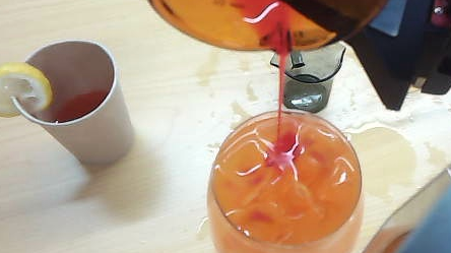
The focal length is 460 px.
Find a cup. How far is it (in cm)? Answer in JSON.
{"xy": [87, 118], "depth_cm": 32.7}
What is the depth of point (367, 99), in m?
0.46
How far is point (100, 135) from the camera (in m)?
0.36
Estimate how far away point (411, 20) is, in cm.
14.6
